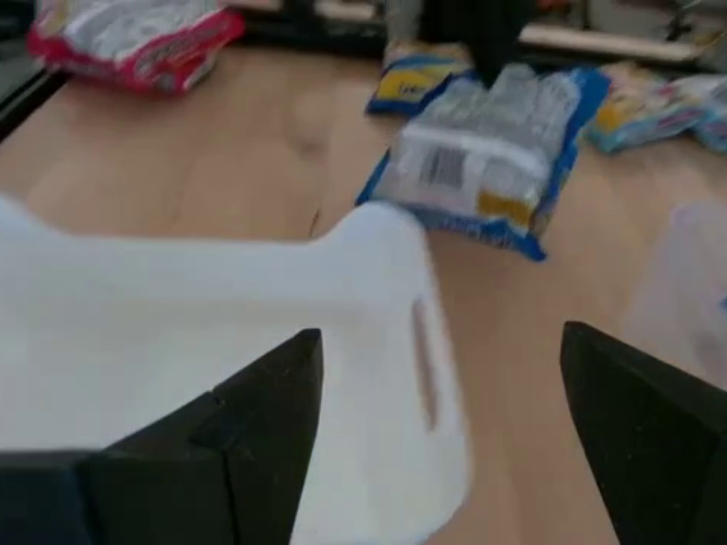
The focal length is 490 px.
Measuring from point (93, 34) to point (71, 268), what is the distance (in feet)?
0.85

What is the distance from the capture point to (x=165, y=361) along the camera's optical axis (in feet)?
0.78

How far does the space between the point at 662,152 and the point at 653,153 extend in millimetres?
12

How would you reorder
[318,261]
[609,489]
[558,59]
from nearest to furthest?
[609,489] → [318,261] → [558,59]

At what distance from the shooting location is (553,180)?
258 mm

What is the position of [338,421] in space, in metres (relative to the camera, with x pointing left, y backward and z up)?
(0.011, -0.224, -0.068)

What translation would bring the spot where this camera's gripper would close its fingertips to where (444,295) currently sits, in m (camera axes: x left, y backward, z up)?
(-0.032, -0.183, 0.005)

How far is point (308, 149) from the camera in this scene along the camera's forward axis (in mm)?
395

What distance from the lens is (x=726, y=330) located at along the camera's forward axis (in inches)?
11.37

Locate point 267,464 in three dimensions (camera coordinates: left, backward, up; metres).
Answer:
(0.014, -0.074, -0.029)

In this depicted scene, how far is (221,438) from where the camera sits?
0.06 metres

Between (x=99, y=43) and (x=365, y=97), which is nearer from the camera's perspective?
(x=99, y=43)

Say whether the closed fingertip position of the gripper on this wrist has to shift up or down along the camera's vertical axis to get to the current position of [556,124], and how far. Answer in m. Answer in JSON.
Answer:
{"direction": "up", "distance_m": 0.097}

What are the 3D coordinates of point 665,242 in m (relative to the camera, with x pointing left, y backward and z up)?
(-0.221, -0.348, 0.022)

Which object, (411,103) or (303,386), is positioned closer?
(303,386)

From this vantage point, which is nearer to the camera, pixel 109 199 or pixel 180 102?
pixel 109 199

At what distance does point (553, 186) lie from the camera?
25.9 centimetres

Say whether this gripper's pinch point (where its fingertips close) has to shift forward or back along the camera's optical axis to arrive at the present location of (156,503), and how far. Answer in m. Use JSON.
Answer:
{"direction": "back", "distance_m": 0.062}

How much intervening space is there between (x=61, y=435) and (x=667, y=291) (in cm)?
34.2

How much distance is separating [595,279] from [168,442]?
1.006 feet

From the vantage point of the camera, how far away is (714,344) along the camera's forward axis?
28.0cm

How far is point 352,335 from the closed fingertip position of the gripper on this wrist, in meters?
0.15

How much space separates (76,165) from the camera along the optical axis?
0.35m

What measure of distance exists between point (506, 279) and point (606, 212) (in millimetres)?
126

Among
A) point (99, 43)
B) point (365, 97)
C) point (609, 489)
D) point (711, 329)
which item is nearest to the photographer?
point (609, 489)

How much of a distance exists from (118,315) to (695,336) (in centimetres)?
32.2

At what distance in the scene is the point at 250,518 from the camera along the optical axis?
0.07 meters
